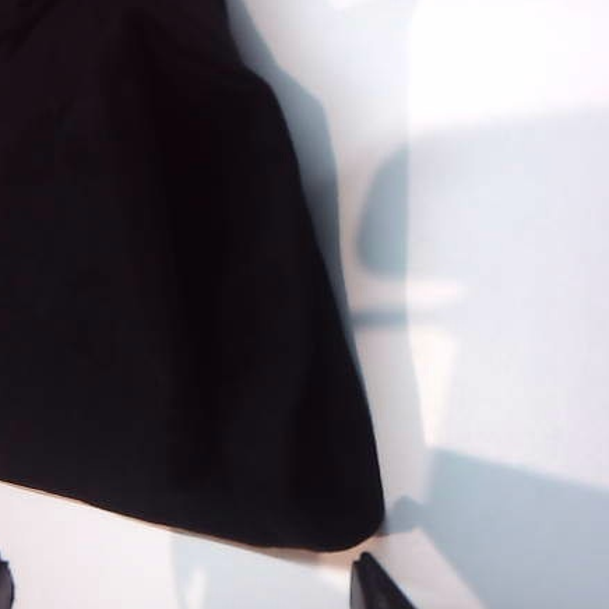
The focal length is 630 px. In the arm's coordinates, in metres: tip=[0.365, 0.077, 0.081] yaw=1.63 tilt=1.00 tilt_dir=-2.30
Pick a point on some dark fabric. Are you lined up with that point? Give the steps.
Dark fabric: pixel (88, 313)
Spot straight below the gripper: (369, 534)
Gap right in the picture ≈ -0.117 m
Gap up in the picture ≈ 0.053 m
Picture right, in the arm's axes = (cos(yaw), sin(yaw)) = (cos(1.63), sin(1.63)) = (-0.059, 0.998)
Picture up, in the arm's axes = (-sin(yaw), cos(yaw)) = (-0.998, -0.059)
Move = gap right × picture right + gap up × picture up = -0.117 × (-0.059, 0.998) + 0.053 × (-0.998, -0.059) = (-0.046, -0.120) m
Goal = tip + move = (0.365, 0.077) + (-0.046, -0.120) = (0.319, -0.043) m
Distance to move = √((-0.046)² + (-0.120)²) = 0.129 m
Lined up (within 0.02 m)? 0.129 ≥ 0.02, so no
